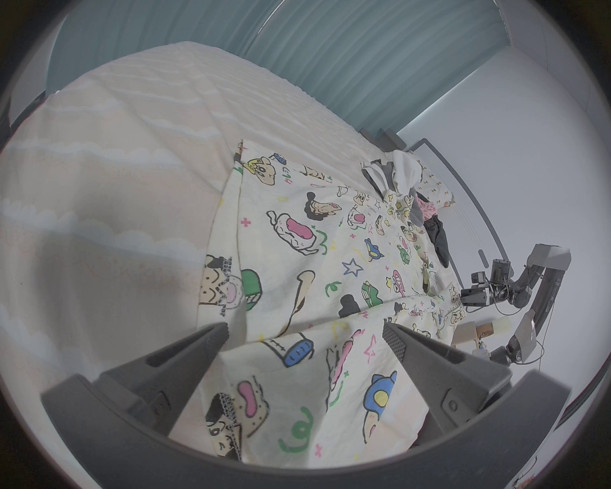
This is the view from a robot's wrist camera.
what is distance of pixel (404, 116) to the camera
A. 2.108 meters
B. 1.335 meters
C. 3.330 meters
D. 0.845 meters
B. 1.335 meters
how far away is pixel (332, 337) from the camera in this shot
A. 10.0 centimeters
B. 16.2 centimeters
A. 10.0 centimeters
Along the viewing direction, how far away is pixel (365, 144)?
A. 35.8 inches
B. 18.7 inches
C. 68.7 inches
A. 35.8 inches
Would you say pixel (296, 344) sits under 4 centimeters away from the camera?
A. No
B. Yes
A. No
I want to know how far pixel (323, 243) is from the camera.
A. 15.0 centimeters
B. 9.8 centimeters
A. 15.0 centimeters
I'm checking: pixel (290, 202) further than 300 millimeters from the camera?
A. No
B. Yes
A. No
